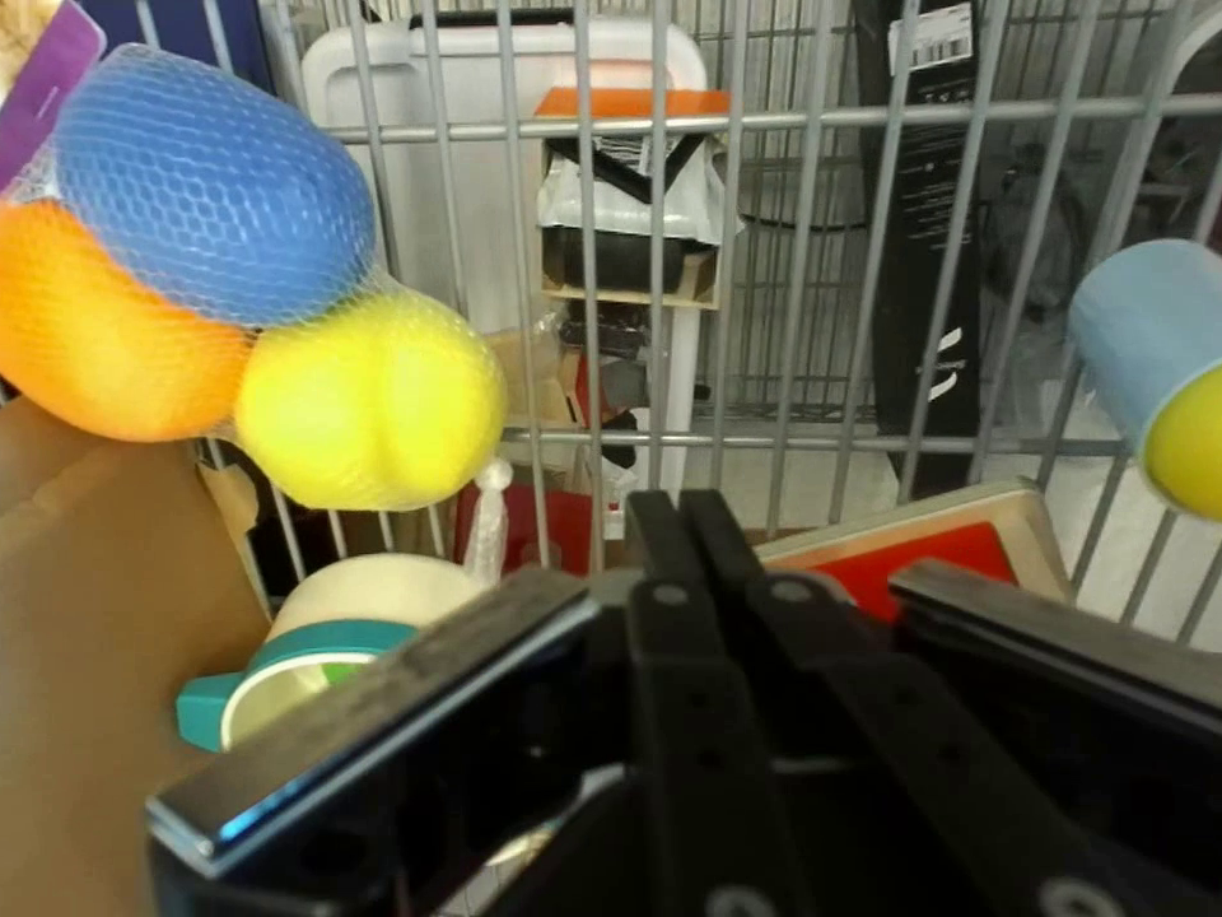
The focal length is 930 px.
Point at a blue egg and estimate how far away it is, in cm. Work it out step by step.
Position in the image: (211, 189)
Endpoints: (151, 287), (274, 97)
Span in the image = sqrt((274 - 151)**2 + (287 - 97)**2) = 226 px
Real span ~ 5.7 cm
Distance from the camera = focal length * real span / span in the image = 930 * 5.7 / 226 = 23.5 cm
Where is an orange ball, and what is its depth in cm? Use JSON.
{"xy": [127, 364], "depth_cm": 25.6}
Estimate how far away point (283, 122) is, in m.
0.23
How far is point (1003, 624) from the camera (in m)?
0.12
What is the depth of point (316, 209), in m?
0.23
